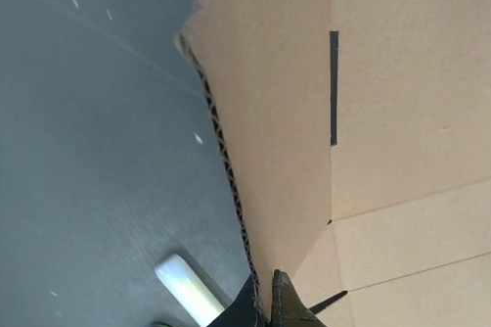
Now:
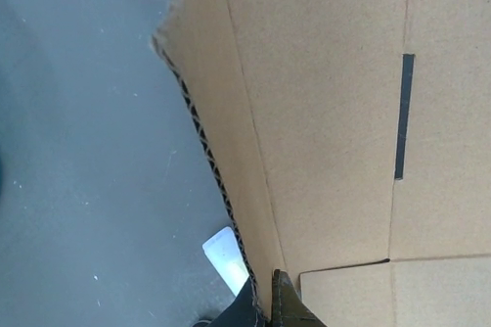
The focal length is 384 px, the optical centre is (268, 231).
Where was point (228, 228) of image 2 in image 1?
[175, 254]
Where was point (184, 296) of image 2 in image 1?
[138, 305]
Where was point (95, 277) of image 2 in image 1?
[51, 292]
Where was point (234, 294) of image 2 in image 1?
[182, 304]
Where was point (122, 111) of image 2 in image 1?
[68, 147]
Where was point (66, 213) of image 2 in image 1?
[14, 238]
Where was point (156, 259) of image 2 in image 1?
[110, 277]
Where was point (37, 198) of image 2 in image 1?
out of view
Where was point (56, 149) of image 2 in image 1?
out of view
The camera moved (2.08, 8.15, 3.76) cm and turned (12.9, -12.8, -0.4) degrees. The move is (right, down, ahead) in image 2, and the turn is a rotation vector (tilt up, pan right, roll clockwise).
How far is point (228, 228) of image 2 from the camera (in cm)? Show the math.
Match in image 1: (175, 254)
Lens distortion: small
Without the rotation = (175, 254) rotated by (-12.9, 12.8, 0.4) degrees = (261, 341)
Disparity in y = 341 − 228 = 113 px
Pixels from centre = 341 − 231 = 110 px
Depth = (focal length × move down − pixels from centre × move ahead) / disparity = (384 × 8.15 − 110 × 3.76) / 113 = (3129.6 − 413.6) / 113 = 2716 / 113 = 24.0 cm
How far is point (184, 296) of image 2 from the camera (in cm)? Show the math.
Match in image 1: (138, 305)
Lens distortion: small
Without the rotation = (138, 305) rotated by (-12.9, 12.8, 0.4) degrees = (222, 394)
Disparity in y = 394 − 296 = 98 px
Pixels from centre = 394 − 231 = 163 px
Depth = (focal length × move down − pixels from centre × move ahead) / disparity = (384 × 8.15 − 163 × 3.76) / 98 = (3129.6 − 612.88) / 98 = 2516.72 / 98 = 25.7 cm
